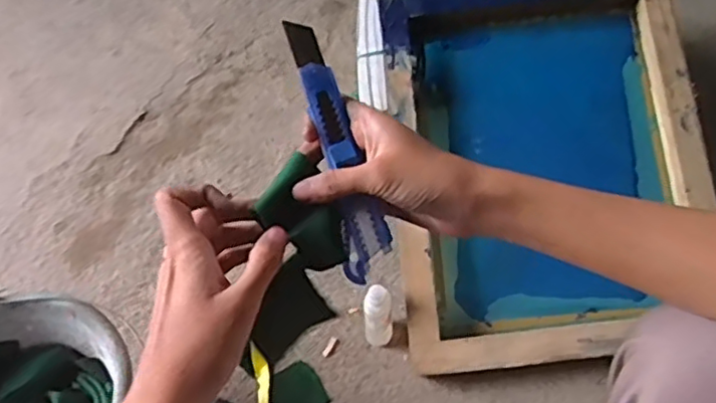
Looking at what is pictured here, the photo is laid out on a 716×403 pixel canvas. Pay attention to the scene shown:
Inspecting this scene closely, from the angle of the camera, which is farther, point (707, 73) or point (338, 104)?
point (707, 73)

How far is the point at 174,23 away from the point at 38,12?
0.281m

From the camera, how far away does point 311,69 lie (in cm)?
39.0

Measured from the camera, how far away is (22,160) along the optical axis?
3.307ft

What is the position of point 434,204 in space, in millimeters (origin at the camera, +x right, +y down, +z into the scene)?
(43, 1, 358)

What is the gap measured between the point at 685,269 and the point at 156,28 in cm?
106.0

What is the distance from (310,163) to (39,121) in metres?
0.823

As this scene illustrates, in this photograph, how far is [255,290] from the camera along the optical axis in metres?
0.337

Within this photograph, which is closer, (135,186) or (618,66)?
(618,66)

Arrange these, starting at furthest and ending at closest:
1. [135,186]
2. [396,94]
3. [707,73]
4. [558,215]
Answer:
1. [707,73]
2. [135,186]
3. [396,94]
4. [558,215]

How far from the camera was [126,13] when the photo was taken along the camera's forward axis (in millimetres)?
1209

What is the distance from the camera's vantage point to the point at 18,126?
105.3 cm

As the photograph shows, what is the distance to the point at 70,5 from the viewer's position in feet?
4.079

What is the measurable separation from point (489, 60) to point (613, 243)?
544 millimetres

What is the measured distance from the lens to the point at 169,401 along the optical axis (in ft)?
1.010

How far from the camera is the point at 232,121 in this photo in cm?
99.6

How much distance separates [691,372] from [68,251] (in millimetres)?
785

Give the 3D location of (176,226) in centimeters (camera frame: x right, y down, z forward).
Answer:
(-9.5, 1.3, 34.8)

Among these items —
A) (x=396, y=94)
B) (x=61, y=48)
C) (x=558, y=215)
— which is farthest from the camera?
(x=61, y=48)

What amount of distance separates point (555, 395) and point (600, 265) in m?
0.435

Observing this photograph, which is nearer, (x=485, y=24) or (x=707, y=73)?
(x=485, y=24)

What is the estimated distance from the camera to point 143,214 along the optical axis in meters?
0.920

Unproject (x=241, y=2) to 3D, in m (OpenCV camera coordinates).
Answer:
(-0.220, -0.379, 1.221)
